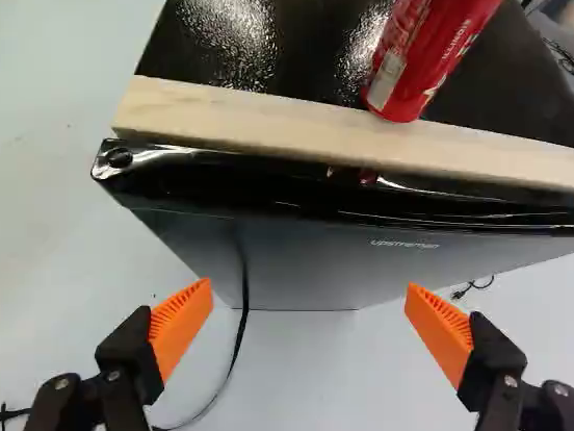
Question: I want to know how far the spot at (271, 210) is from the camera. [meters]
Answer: 0.196 metres.

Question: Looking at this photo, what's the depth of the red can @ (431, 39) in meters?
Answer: 0.148 metres.

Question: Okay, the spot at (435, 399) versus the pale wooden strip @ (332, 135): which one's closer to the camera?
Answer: The pale wooden strip @ (332, 135).

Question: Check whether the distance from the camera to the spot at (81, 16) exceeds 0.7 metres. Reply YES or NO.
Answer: YES.

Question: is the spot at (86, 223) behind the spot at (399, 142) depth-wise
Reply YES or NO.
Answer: YES.

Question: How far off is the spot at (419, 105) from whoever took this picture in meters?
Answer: 0.190 metres.

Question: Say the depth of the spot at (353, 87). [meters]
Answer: 0.228 metres.

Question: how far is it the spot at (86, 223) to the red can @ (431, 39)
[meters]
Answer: 1.137 metres.

